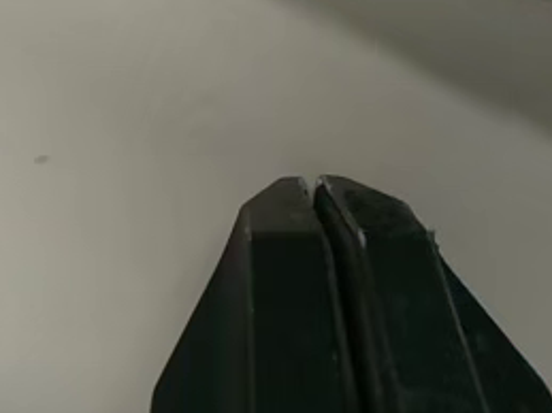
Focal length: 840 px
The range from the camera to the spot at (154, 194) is 104 mm.
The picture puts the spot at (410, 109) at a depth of 109 mm.
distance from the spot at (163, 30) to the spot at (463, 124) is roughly 41 mm
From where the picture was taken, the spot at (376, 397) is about 64 mm away.
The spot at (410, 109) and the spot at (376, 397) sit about 54 mm from each other.
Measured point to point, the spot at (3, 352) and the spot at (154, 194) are 25 mm apart.
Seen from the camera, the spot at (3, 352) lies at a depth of 98 mm.
